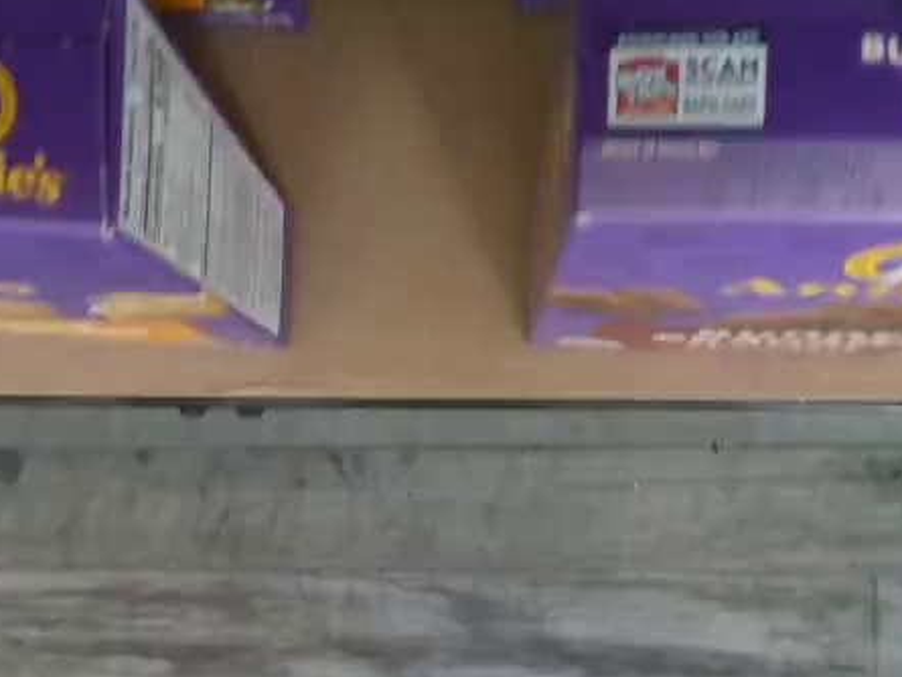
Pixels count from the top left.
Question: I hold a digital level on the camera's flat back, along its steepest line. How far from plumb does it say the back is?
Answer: ~85°

